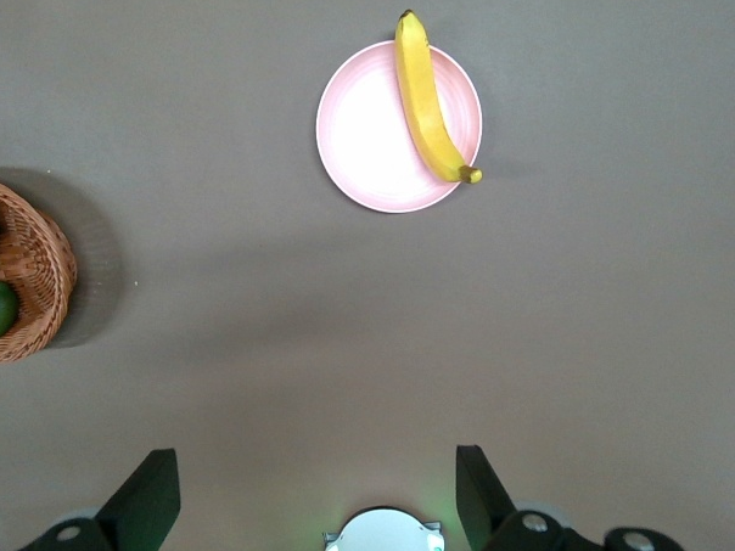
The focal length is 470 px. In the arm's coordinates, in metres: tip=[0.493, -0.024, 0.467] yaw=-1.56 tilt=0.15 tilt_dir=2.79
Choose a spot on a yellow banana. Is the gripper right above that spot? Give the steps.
Yellow banana: pixel (438, 152)
Going straight down, the gripper lands at: (355, 238)
Gap right in the picture ≈ 0.095 m
Gap up in the picture ≈ 0.106 m
Picture right, in the arm's axes = (cos(yaw), sin(yaw)) = (cos(-1.56), sin(-1.56)) = (0.011, -1.000)
Picture up, in the arm's axes = (-sin(yaw), cos(yaw)) = (1.000, 0.011)
Move = gap right * picture right + gap up * picture up = 0.095 * (0.011, -1.000) + 0.106 * (1.000, 0.011) = (0.107, -0.094) m
New position = tip + move = (0.493, -0.024) + (0.107, -0.094) = (0.600, -0.118) m
Length of the move = sqrt(0.107^2 + (-0.094)^2) = 0.142 m
Lined up (within 0.02 m)? 0.142 >= 0.02, so no
